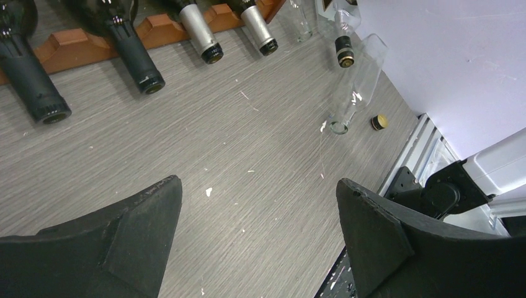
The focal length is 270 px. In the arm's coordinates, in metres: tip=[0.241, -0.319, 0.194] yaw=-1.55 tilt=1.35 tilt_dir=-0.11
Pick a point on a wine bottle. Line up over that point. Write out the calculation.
Wine bottle: at (44, 102)
Going straight down, the gripper lands at: (180, 228)
Gap right in the image ≈ -0.139 m
Gap up in the image ≈ 0.088 m
Image right, in the arm's axes = (cos(yaw), sin(yaw)) = (cos(-1.55), sin(-1.55)) = (0.021, -1.000)
Image up, in the arm's axes = (-sin(yaw), cos(yaw)) = (1.000, 0.021)
Move = gap right * image right + gap up * image up = -0.139 * (0.021, -1.000) + 0.088 * (1.000, 0.021) = (0.085, 0.141) m
Goal = tip + move = (0.241, -0.319) + (0.085, 0.141) = (0.326, -0.178) m
Distance to move = sqrt(0.085^2 + 0.141^2) = 0.165 m
Lined up before the move (within 0.02 m)? 0.165 >= 0.02, so no
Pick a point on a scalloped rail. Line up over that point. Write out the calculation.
Scalloped rail: at (74, 49)
Going straight down, the gripper lands at: (180, 228)
Gap right in the image ≈ -0.136 m
Gap up in the image ≈ 0.156 m
Image right, in the arm's axes = (cos(yaw), sin(yaw)) = (cos(-1.55), sin(-1.55)) = (0.021, -1.000)
Image up, in the arm's axes = (-sin(yaw), cos(yaw)) = (1.000, 0.021)
Move = gap right * image right + gap up * image up = -0.136 * (0.021, -1.000) + 0.156 * (1.000, 0.021) = (0.153, 0.139) m
Goal = tip + move = (0.241, -0.319) + (0.153, 0.139) = (0.394, -0.180) m
Distance to move = sqrt(0.153^2 + 0.139^2) = 0.207 m
Lined up before the move (within 0.02 m)? 0.207 >= 0.02, so no
